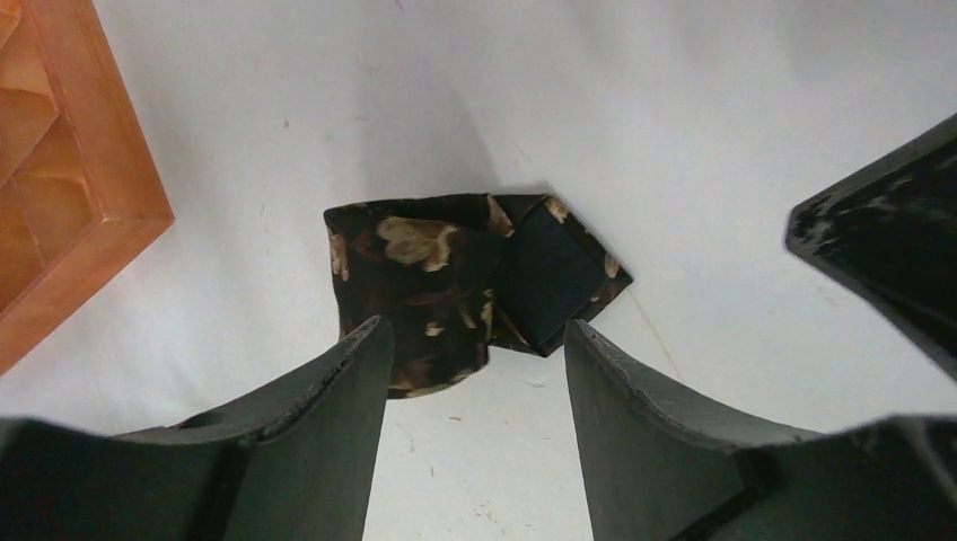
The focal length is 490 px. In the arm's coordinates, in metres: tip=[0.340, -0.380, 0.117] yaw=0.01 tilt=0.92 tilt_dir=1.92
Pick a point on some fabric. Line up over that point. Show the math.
Fabric: at (480, 267)
Going straight down, the gripper lands at: (552, 302)
Offset right in the picture ≈ -0.022 m
Offset up in the picture ≈ 0.017 m
Picture right, in the arm's axes = (cos(yaw), sin(yaw)) = (cos(0.01), sin(0.01)) = (1.000, 0.010)
Picture up, in the arm's axes = (-sin(yaw), cos(yaw)) = (-0.010, 1.000)
Move = offset right * picture right + offset up * picture up = -0.022 * (1.000, 0.010) + 0.017 * (-0.010, 1.000) = (-0.022, 0.017) m
Goal = tip + move = (0.340, -0.380) + (-0.022, 0.017) = (0.318, -0.363) m
Length of the move = sqrt((-0.022)^2 + 0.017^2) = 0.028 m
Lined up to begin with (within 0.02 m)? 0.028 >= 0.02, so no
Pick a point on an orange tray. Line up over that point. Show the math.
Orange tray: at (54, 132)
Going straight down, the gripper lands at: (552, 302)
Offset right in the picture ≈ -0.358 m
Offset up in the picture ≈ 0.113 m
Picture right, in the arm's axes = (cos(yaw), sin(yaw)) = (cos(0.01), sin(0.01)) = (1.000, 0.010)
Picture up, in the arm's axes = (-sin(yaw), cos(yaw)) = (-0.010, 1.000)
Move = offset right * picture right + offset up * picture up = -0.358 * (1.000, 0.010) + 0.113 * (-0.010, 1.000) = (-0.359, 0.109) m
Goal = tip + move = (0.340, -0.380) + (-0.359, 0.109) = (-0.019, -0.271) m
Length of the move = sqrt((-0.359)^2 + 0.109^2) = 0.375 m
Lined up to begin with (within 0.02 m)? 0.375 >= 0.02, so no
